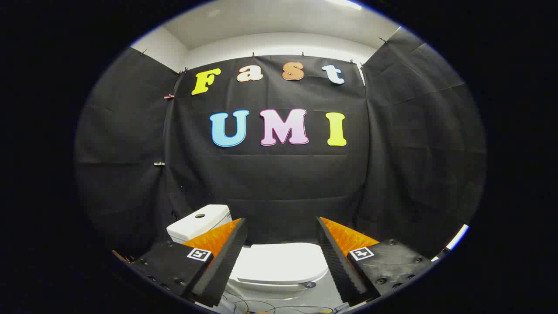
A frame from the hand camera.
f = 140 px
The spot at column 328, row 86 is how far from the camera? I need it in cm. 106cm.
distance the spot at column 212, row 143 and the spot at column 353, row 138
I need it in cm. 109cm.
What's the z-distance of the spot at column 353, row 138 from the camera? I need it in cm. 102cm.
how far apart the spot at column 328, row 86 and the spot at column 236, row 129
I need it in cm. 91cm.
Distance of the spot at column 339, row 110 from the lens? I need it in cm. 104cm.
